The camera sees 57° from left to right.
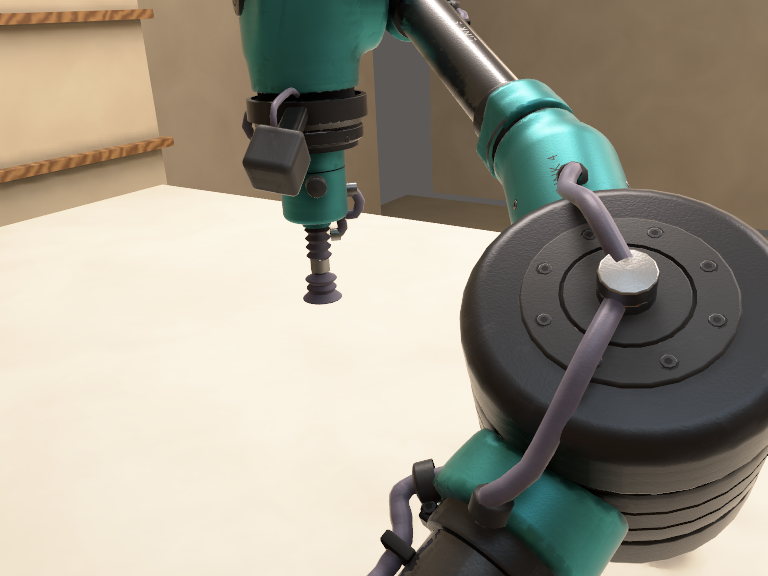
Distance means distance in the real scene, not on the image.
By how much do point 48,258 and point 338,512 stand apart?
1.080 m

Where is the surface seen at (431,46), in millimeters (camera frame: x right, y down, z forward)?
(23, -119, 345)

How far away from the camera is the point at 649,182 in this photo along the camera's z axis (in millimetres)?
4635

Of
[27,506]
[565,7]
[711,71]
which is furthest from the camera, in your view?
[565,7]

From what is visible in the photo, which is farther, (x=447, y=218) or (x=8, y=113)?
(x=447, y=218)

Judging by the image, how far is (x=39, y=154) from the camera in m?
2.189

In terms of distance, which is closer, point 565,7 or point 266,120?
point 266,120

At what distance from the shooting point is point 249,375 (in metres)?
0.949

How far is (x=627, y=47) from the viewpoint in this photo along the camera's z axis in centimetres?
444.2

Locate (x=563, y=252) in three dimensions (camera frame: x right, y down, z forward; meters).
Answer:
(0.052, -0.010, 0.201)

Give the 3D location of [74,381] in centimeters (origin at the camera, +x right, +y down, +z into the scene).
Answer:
(-42.3, 12.8, 95.8)

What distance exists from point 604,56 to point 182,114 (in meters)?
2.757

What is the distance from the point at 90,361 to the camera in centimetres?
101.3

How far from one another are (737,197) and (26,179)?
3964 mm

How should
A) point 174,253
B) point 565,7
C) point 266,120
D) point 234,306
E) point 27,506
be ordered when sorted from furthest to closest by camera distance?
point 565,7 > point 174,253 > point 234,306 > point 27,506 > point 266,120

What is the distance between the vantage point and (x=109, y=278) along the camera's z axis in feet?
4.413

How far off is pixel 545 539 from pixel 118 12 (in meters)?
2.470

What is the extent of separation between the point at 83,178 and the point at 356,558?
6.730 ft

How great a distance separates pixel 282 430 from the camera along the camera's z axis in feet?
2.685

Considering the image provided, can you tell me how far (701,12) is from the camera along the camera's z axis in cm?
414.2

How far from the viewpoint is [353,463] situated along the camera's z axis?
751 mm

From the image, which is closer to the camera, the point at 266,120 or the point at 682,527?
the point at 682,527

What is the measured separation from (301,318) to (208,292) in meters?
0.225
